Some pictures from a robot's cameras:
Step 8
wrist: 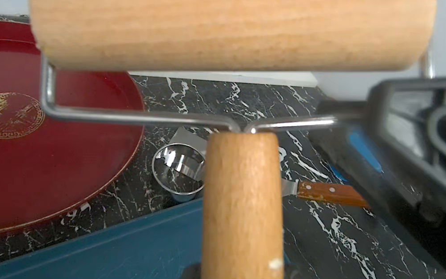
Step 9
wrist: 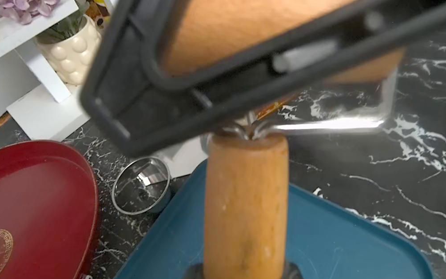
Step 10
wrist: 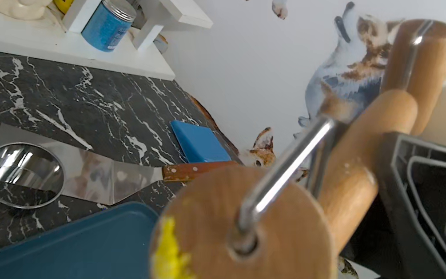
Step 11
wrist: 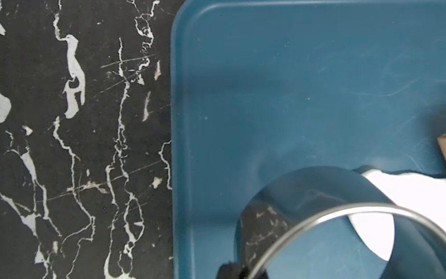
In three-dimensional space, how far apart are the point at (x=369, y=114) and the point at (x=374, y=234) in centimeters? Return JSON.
{"answer_cm": 7.1}
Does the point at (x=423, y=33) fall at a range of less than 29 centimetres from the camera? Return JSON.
{"answer": true}
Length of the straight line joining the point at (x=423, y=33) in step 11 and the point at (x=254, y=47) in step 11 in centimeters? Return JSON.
{"answer_cm": 12.3}
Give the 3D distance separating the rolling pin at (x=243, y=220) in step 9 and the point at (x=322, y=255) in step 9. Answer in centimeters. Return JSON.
{"answer_cm": 25.9}
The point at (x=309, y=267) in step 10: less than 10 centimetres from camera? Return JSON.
{"answer": true}
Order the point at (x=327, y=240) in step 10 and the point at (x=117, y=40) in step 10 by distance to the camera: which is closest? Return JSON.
{"answer": "point at (x=327, y=240) in step 10"}
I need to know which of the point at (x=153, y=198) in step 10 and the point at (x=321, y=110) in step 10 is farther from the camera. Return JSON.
{"answer": "point at (x=321, y=110) in step 10"}
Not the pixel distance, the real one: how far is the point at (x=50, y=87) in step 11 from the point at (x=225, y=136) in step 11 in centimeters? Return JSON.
{"answer_cm": 11.5}
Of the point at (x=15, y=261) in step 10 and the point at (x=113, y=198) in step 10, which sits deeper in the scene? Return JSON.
{"answer": "point at (x=113, y=198) in step 10"}
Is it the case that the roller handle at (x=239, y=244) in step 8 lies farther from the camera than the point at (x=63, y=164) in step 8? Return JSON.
{"answer": false}
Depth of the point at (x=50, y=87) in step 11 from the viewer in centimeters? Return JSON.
{"answer_cm": 19.7}
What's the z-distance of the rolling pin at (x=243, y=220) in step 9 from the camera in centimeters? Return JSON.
{"answer_cm": 7.8}
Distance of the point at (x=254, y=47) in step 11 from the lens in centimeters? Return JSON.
{"answer_cm": 19.8}
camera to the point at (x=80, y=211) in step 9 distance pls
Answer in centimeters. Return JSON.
{"answer_cm": 40.1}
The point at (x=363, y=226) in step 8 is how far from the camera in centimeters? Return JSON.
{"answer_cm": 46.3}
